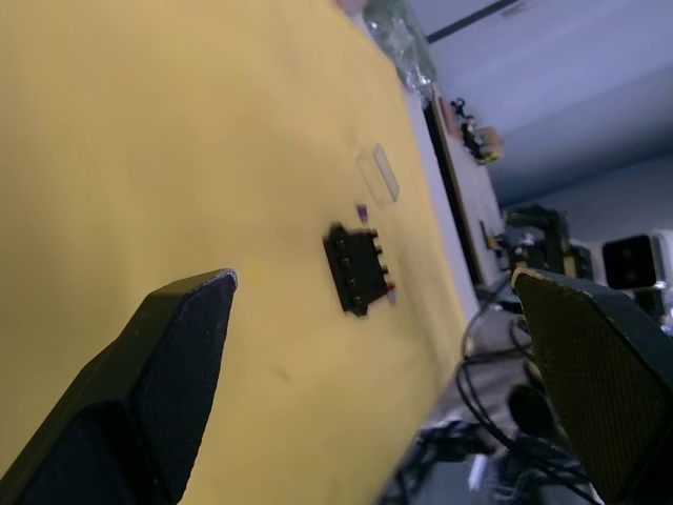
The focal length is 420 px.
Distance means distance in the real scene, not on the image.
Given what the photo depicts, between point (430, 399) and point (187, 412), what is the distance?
419mm

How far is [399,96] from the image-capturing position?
0.724 m

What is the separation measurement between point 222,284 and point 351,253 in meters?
0.250

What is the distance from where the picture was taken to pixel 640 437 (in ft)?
0.198

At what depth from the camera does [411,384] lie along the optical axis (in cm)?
41.3

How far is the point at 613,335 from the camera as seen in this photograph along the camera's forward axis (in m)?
0.066

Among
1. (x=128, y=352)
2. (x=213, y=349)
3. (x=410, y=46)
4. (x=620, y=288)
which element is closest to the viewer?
(x=128, y=352)

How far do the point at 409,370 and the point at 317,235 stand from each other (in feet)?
0.586

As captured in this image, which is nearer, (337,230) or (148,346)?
(148,346)

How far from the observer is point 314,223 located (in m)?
0.343

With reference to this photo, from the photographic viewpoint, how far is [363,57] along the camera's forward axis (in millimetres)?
621

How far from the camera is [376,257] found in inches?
14.23

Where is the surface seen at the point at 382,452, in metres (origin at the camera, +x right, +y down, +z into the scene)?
(0.035, 0.158, 0.323)

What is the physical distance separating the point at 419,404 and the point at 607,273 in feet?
0.690

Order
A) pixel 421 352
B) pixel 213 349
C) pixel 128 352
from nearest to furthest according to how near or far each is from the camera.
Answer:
1. pixel 128 352
2. pixel 213 349
3. pixel 421 352

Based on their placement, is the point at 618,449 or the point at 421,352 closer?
the point at 618,449

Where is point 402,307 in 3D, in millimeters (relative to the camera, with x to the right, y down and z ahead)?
(69, 61, 448)

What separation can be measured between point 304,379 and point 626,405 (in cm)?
22.0

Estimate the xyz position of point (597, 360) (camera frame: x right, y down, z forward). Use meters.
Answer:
(0.044, 0.019, 0.070)

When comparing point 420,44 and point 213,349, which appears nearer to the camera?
point 213,349

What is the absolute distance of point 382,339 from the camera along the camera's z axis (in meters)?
0.384

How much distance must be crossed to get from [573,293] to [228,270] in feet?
0.239

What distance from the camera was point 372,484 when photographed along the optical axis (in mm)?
297
